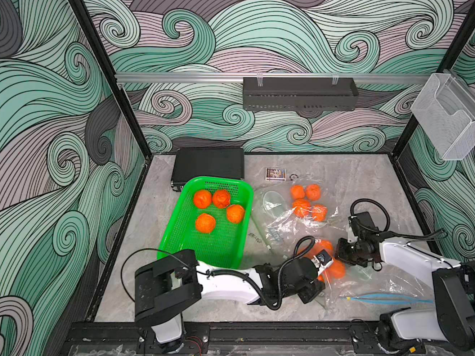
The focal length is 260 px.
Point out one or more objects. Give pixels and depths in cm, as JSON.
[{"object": "orange fruit taken out", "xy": [202, 198], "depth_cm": 98.7}, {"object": "blue-zip bag of oranges", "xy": [365, 291], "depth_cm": 83.6}, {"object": "black base rail", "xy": [196, 336], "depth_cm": 74.5}, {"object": "small card box", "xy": [272, 174], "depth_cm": 113.5}]
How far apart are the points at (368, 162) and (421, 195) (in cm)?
25.7
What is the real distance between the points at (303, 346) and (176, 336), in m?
0.358
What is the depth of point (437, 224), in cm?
99.7
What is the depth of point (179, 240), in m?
0.926
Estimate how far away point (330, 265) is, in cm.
71.6
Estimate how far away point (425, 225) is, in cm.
105.4
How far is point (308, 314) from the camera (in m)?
0.809
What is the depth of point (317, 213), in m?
0.962
